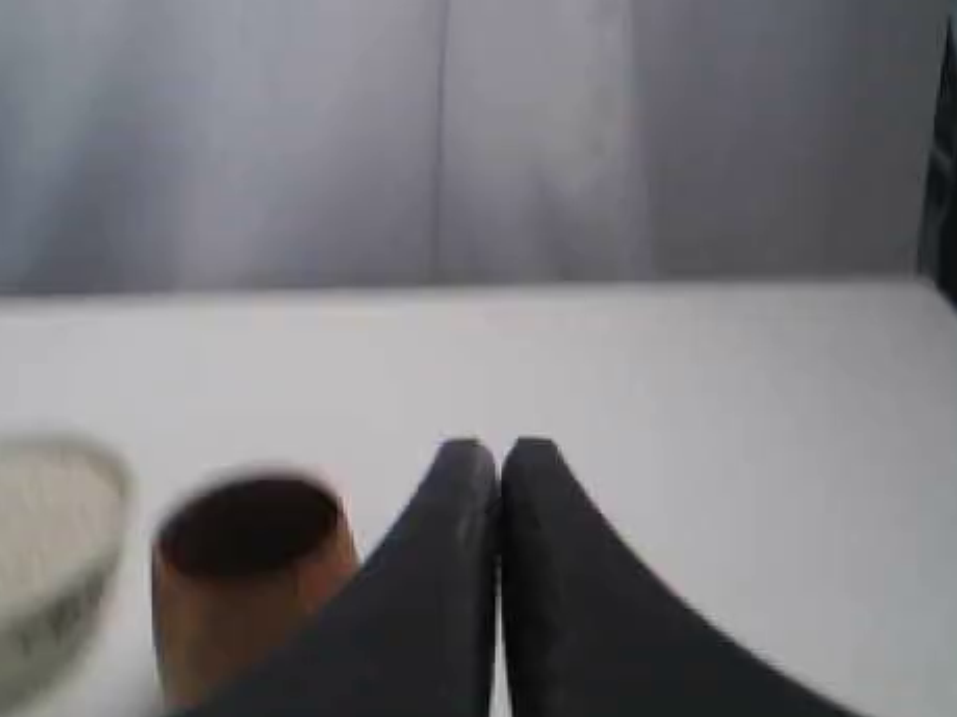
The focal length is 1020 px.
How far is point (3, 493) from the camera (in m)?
0.436
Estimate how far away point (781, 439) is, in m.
0.554
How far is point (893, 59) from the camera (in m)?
0.858
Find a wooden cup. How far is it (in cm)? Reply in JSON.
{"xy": [256, 553], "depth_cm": 39.4}
